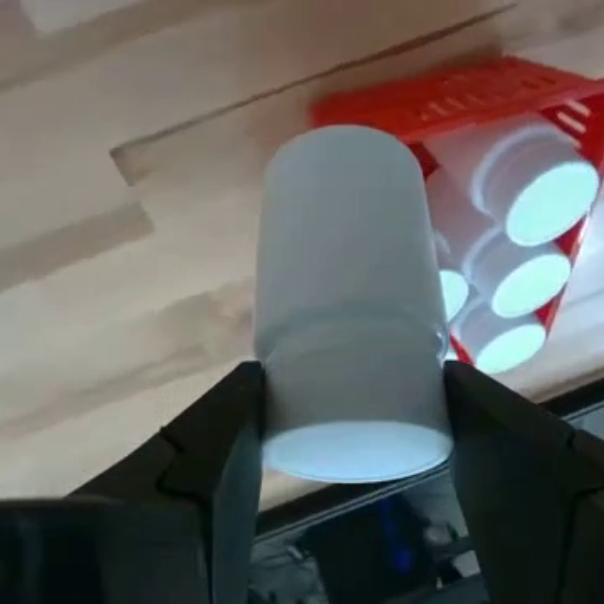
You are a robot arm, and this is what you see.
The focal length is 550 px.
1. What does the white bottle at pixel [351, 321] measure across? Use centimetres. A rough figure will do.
4
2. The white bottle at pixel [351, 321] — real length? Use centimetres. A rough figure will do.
8
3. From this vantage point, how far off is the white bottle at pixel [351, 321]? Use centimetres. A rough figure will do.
10
